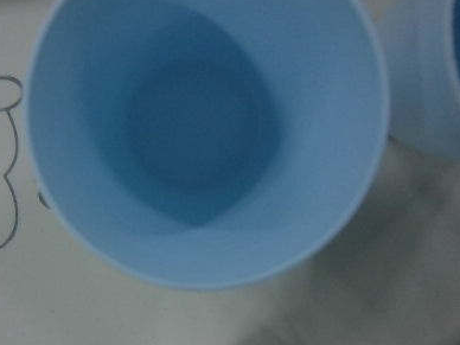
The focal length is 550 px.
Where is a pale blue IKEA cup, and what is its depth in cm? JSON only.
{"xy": [208, 89], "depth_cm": 19.5}
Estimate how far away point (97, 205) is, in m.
0.142
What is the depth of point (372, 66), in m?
0.115
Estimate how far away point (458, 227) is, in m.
0.201
